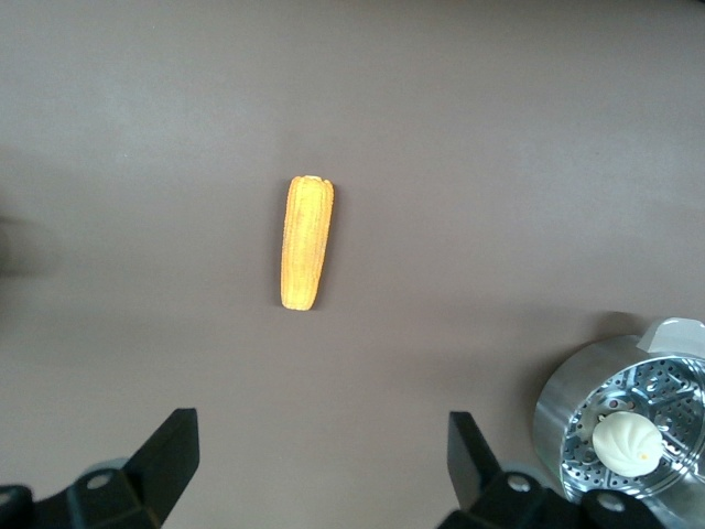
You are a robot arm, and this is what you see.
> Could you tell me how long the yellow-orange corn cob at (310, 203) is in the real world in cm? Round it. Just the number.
15
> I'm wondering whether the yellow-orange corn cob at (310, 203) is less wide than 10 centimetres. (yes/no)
Yes.
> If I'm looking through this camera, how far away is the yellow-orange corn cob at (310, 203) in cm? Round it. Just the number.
47
